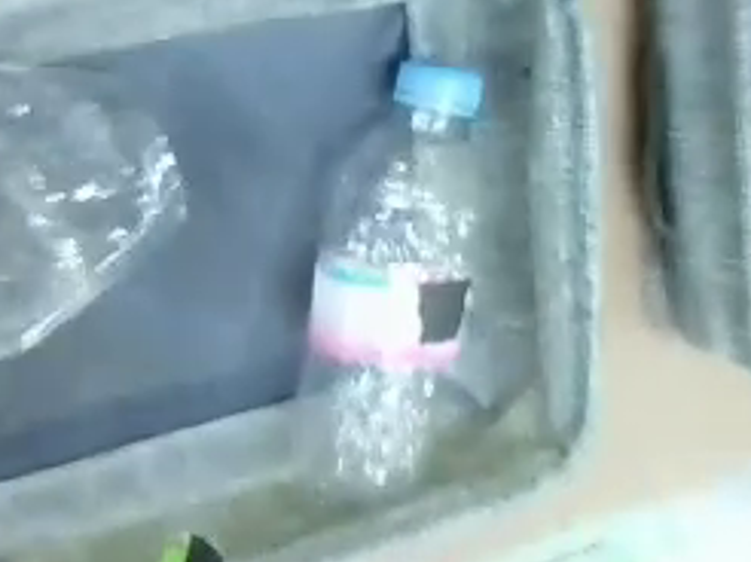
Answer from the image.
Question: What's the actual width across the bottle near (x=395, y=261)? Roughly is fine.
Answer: 6 cm

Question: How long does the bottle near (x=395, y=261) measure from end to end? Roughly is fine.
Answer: 17 cm

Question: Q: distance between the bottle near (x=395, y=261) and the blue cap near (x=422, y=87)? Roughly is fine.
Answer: 7 cm

